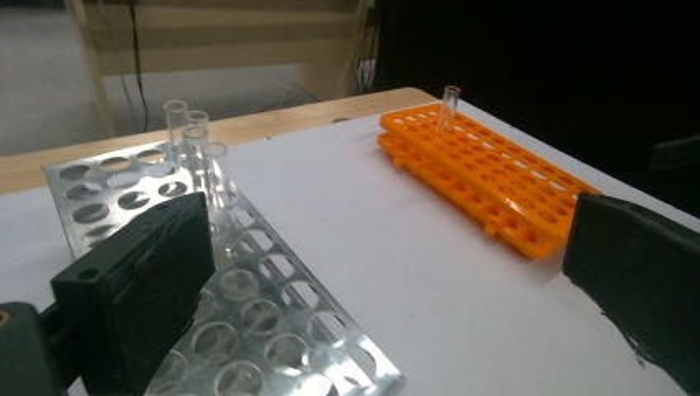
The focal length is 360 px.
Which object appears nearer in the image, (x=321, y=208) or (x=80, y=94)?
(x=321, y=208)

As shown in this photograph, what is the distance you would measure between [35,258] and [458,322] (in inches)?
12.77

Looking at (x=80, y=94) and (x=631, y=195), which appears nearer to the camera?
(x=631, y=195)

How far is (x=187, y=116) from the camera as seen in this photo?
247 mm

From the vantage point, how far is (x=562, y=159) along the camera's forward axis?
536 millimetres

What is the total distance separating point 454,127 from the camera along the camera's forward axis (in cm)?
46.0

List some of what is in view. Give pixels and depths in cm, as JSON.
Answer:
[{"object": "orange rack", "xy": [486, 165], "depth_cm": 38.6}, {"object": "metal rack", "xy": [273, 304], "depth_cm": 18.3}]

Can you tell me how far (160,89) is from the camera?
2.03m

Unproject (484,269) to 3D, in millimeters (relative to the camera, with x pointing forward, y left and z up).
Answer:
(331, -125, -66)

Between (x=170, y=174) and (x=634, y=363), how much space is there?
1.236 feet

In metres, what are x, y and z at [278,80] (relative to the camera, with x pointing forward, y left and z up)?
(2.402, 0.481, 0.793)

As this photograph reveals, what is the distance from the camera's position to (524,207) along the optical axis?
335 millimetres

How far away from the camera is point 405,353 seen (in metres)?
0.25

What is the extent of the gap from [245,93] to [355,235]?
203.3cm

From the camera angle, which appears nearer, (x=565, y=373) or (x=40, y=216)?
(x=565, y=373)

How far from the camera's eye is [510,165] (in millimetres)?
395

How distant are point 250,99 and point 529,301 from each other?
2.04 metres

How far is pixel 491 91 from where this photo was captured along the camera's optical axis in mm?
1276
